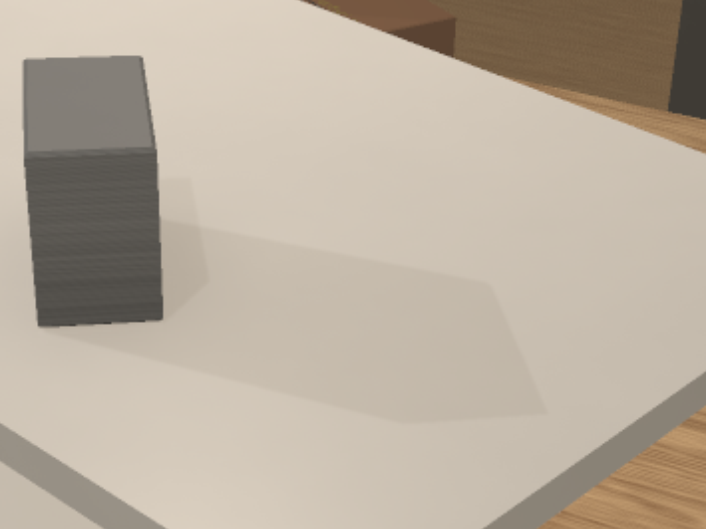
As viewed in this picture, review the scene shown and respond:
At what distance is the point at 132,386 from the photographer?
0.543 metres

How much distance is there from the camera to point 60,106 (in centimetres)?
57.0

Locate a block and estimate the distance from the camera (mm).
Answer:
(92, 191), 549 mm

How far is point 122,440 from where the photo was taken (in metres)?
0.518

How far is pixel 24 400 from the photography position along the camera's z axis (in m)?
0.535
